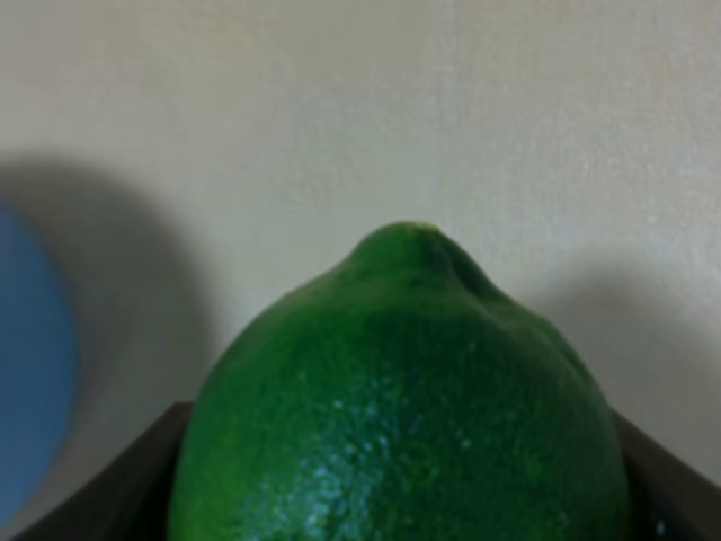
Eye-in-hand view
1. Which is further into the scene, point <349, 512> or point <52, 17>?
Point <52, 17>.
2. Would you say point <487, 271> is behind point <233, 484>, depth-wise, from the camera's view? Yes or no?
Yes.
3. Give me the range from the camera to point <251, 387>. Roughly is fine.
8 cm.
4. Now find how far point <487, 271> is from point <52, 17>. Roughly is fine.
14 cm.
